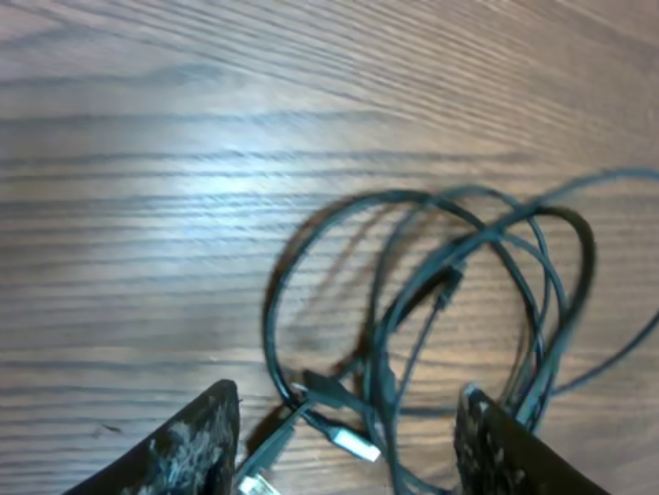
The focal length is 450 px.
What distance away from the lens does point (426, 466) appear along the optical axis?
0.248 meters

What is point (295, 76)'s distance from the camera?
202 millimetres

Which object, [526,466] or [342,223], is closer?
[526,466]

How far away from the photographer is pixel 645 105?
11.96 inches

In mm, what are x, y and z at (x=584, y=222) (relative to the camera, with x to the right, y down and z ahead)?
(169, -17, 286)

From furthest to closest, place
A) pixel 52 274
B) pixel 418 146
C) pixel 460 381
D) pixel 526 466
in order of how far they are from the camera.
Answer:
pixel 460 381 → pixel 418 146 → pixel 52 274 → pixel 526 466

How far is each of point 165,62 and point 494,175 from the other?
7.03 inches

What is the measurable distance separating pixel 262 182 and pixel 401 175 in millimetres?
72

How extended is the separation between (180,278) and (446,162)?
0.147 m

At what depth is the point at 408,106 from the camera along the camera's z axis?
22.6 centimetres

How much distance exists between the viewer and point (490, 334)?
0.260m

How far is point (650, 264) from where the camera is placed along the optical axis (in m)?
0.319

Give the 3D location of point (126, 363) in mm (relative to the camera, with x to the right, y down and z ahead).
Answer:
(-81, 47, 183)

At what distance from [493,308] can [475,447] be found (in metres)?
0.194

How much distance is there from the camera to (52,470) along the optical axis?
175 millimetres

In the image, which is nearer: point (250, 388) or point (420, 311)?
point (250, 388)

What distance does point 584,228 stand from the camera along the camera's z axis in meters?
0.286
